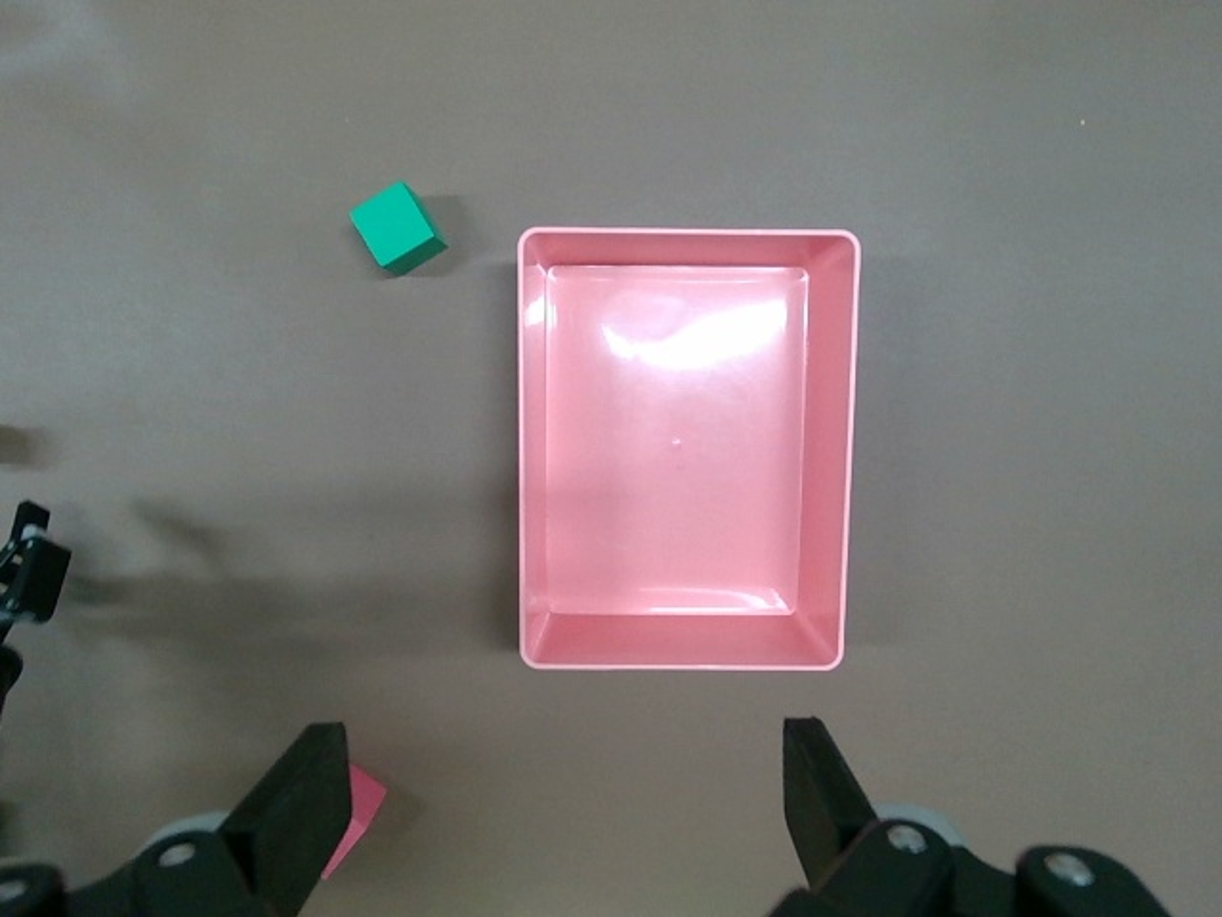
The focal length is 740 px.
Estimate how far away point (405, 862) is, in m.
0.683
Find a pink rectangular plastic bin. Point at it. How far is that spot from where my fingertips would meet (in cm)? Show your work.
Where the fingertips would meet: at (567, 730), depth ≈ 16.4 cm
Pink rectangular plastic bin: at (684, 354), depth ≈ 62.8 cm
Forward = object depth − fingertip depth = 62.8 − 16.4 = 46.4 cm
Right of the fingertips ≈ 6.9 cm
Down from the fingertips ≈ -15.1 cm
Distance = √(forward² + right² + down²) = √(46.4² + 6.9² + (-15.1)²) = 49.3 cm
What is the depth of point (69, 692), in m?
0.668
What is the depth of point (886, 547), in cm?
64.3
